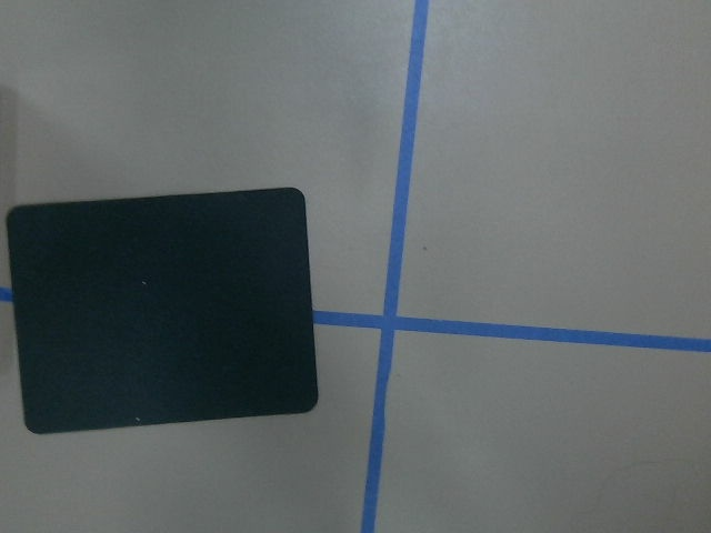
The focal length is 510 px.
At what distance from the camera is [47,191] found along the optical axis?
35.8 cm

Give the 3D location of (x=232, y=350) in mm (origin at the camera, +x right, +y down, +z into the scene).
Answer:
(-88, 62, 368)

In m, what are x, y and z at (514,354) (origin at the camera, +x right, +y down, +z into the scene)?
(0.118, 0.067, 0.380)

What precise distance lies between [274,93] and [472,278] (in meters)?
0.194

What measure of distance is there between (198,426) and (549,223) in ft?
0.969

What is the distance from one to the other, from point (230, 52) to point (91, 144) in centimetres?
11.7

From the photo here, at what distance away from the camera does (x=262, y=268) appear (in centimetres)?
36.6

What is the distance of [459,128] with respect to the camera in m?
0.370

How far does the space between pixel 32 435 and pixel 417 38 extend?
1.297 feet

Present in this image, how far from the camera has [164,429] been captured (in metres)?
0.370

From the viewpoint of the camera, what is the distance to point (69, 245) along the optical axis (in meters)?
0.359

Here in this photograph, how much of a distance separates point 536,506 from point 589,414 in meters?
0.081

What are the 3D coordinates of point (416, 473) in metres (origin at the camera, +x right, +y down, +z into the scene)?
(0.045, 0.155, 0.380)

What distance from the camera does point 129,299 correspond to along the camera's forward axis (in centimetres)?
36.3

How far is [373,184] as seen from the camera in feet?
1.210

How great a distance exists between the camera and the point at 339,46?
1.192 feet

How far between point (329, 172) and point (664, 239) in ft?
0.833

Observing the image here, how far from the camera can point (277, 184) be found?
1.199 feet
